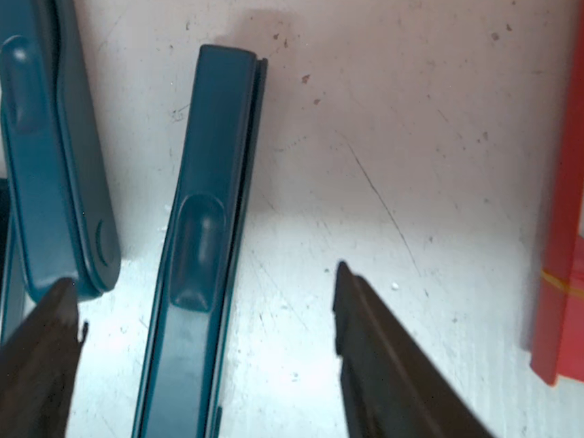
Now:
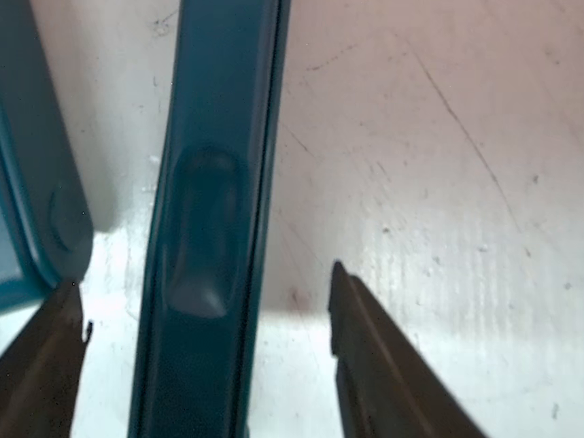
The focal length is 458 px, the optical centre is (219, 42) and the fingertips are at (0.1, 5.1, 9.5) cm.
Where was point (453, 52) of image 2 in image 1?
[374, 145]
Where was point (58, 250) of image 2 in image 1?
[101, 263]
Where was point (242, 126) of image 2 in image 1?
[224, 186]
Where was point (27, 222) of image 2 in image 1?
[84, 241]
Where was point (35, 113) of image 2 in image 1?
[91, 169]
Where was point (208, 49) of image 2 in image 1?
[205, 135]
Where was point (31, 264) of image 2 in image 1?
[84, 270]
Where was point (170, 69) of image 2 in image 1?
[181, 144]
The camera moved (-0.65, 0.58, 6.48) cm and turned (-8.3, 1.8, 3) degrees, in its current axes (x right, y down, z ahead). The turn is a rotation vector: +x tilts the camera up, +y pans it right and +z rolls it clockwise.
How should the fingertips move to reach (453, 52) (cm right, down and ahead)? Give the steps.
In image 1: (374, 145)
Lens distortion: small
Without the rotation = (374, 145) rotated by (8.3, -1.8, -3) degrees = (358, 69)
Disparity in x = 358 - 453 = -95 px
Pixels from centre = 358 - 219 = 139 px
Depth = (focal length × move right - pixels from centre × move ahead) / disparity = (458 × (-0.65) - 139 × 6.48) / (-95) = (-297.7 - 900.72) / (-95) = -1198.42 / (-95) = 12.6 cm
Right of the camera = (x - centre x) × depth / focal length = (453 - 219) × 12.6 / 458 = 6.4 cm
Down from the camera = (y - centre y) × depth / focal length = (52 - 42) × 12.6 / 458 = 0.3 cm
Offset = (right, down, depth) - fingertips = (6.4, 0.3, 12.6) - (0.1, 5.1, 9.5) = (6.3, -4.8, 3.1) cm
If I closed now, would that point be between the fingertips? no
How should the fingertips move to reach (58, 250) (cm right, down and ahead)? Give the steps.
In image 1: (101, 263)
Lens distortion: small, but non-square pixels can throw off triangulation
Depth by eye ≈ 11.4 cm
Right of the camera ≈ -4.0 cm
Down from the camera ≈ 4.8 cm
Offset = (right, down, depth) - fingertips = (-4.0, 4.8, 11.4) - (0.1, 5.1, 9.5) = (-4.1, -0.3, 1.9) cm
If I closed now, would that point be between the fingertips? no
